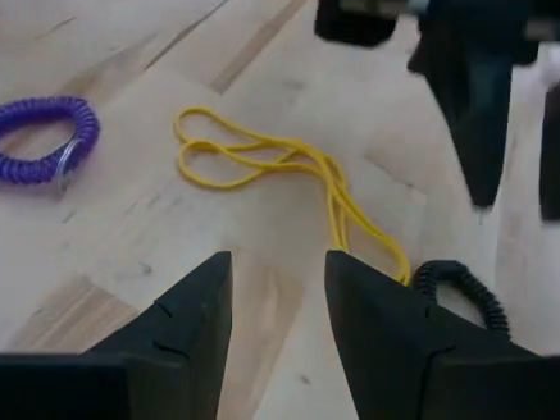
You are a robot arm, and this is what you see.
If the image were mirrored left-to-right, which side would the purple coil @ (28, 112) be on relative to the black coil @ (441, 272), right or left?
right
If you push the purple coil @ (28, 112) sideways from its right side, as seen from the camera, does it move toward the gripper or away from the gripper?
away from the gripper
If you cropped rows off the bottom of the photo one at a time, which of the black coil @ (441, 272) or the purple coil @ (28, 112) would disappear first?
the black coil
